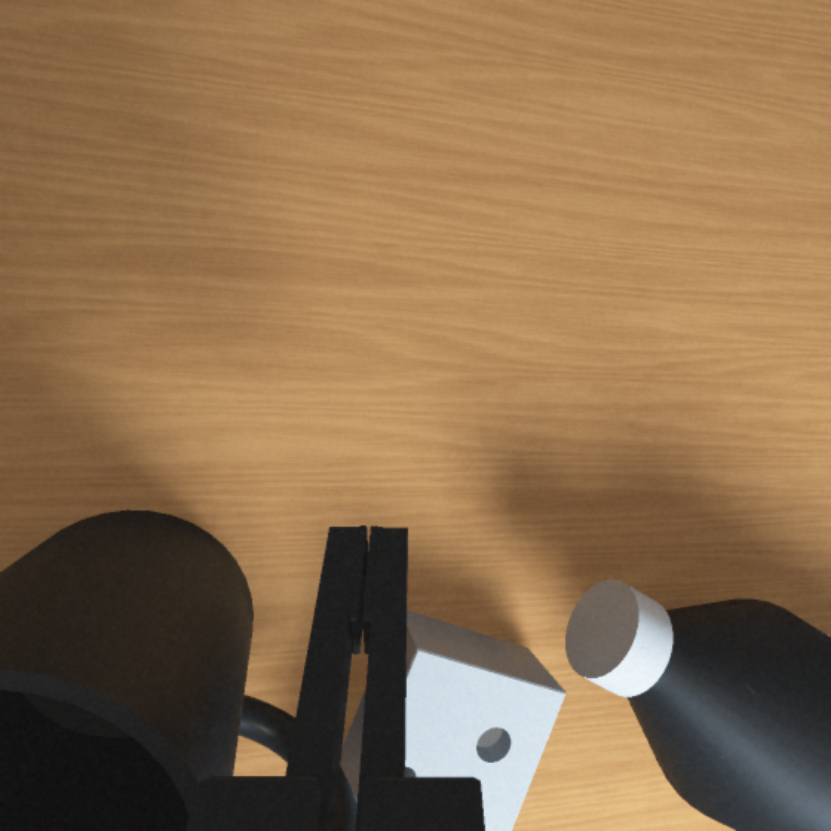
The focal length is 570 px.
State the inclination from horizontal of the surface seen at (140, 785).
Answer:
90 deg.
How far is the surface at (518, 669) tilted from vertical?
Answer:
0 deg.
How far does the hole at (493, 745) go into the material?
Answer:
0.7 cm.
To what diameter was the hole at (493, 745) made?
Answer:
1.1 cm.
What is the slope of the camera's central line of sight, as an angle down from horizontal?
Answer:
77 deg.
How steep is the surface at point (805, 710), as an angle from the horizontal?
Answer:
37 deg.
